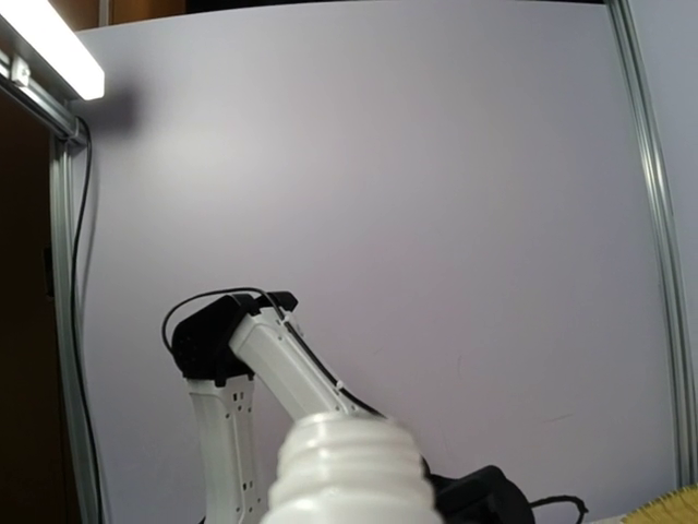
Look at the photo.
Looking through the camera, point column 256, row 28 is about 0.90 meters away.
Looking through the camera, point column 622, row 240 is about 0.93 meters away.
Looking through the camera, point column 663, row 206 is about 0.92 meters away.
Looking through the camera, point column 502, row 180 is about 0.92 meters away.
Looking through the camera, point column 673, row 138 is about 0.88 meters away.
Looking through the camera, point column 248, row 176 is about 0.88 meters away.
